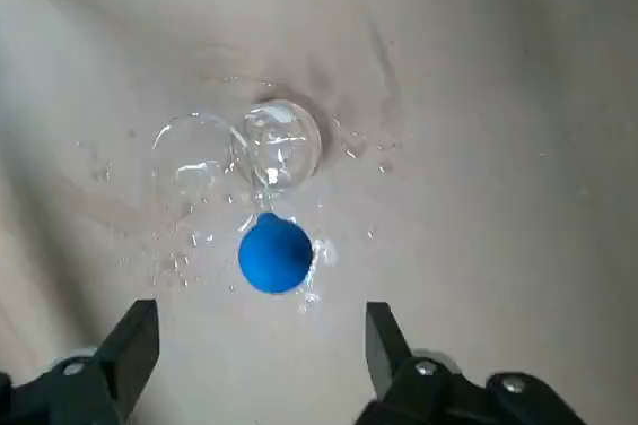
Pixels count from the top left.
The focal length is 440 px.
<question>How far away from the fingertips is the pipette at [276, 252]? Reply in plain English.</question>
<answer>Roughly 35 millimeters.</answer>
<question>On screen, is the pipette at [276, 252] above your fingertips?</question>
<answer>Yes.</answer>
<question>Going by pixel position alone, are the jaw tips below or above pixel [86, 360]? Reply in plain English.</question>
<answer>The jaw tips appear above pixel [86, 360] in the frame.</answer>
